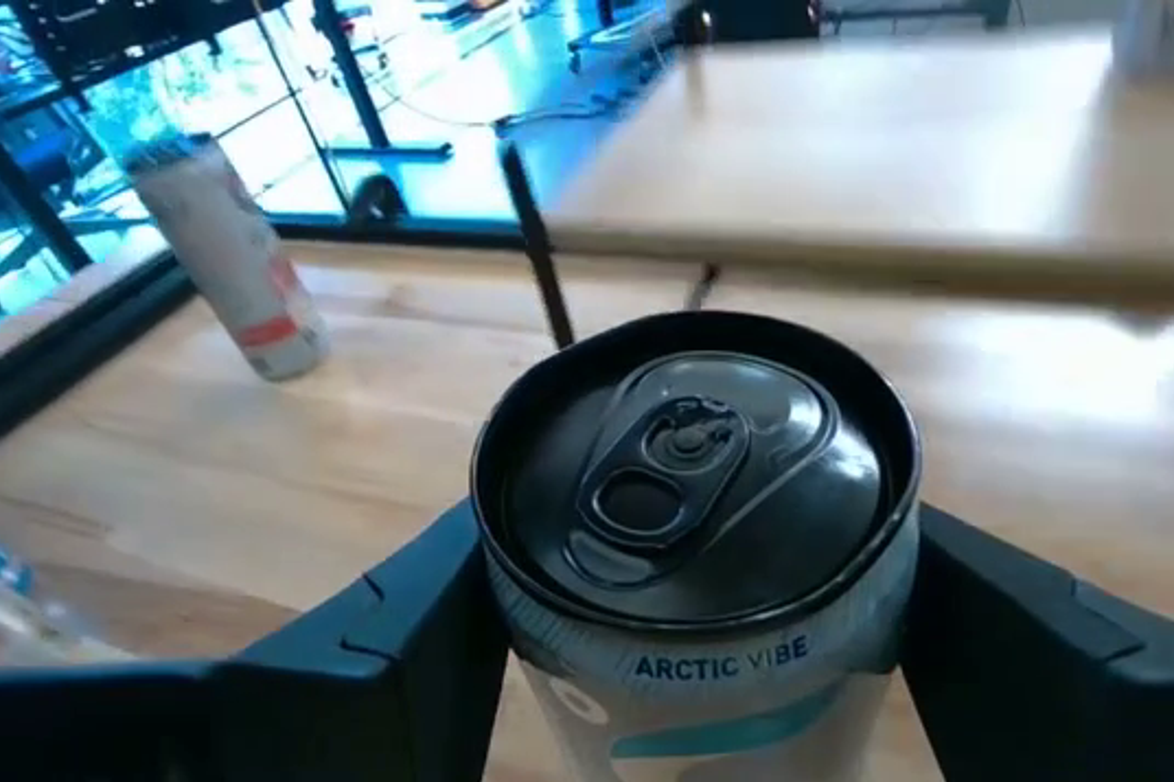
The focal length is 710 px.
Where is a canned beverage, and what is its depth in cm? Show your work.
Pixel: (697, 469)
Edge pixels: (487, 550), (916, 550)
Size in pixels = 916 - 487 = 429 px
Actual size ≈ 5.0 cm
Distance from the camera = focal length · actual size / size in pixels = 710 · 5.0 / 429 = 8.3 cm
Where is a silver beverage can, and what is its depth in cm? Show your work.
Pixel: (220, 233)
Edge pixels: (159, 140), (306, 372)
Size in pixels = √((306 - 159)² + (372 - 140)²) = 275 px
Actual size ≈ 16.4 cm
Distance from the camera = focal length · actual size / size in pixels = 710 · 16.4 / 275 = 42.3 cm
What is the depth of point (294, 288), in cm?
47.8
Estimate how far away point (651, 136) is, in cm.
70.8
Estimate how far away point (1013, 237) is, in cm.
46.1
